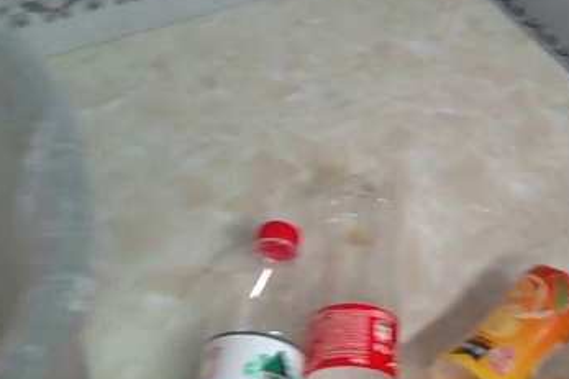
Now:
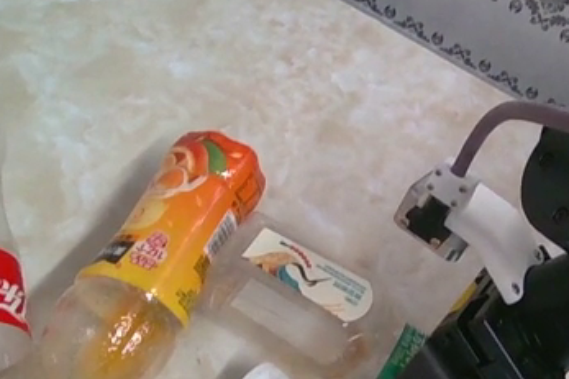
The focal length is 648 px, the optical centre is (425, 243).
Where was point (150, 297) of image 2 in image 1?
out of view
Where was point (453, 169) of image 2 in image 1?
moved
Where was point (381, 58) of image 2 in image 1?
out of view
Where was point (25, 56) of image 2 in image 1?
[411, 153]
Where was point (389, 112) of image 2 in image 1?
out of view
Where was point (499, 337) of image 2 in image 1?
out of view
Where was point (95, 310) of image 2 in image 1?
out of view
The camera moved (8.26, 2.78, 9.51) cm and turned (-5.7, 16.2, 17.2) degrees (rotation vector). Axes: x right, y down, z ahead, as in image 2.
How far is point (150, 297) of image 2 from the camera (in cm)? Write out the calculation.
Same point in image 1: out of view, so can't triangulate
Depth by eye ~ 33.2 cm
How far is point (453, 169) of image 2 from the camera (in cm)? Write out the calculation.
Same point in image 1: it moved, so can't triangulate
Depth by eye ~ 30.4 cm
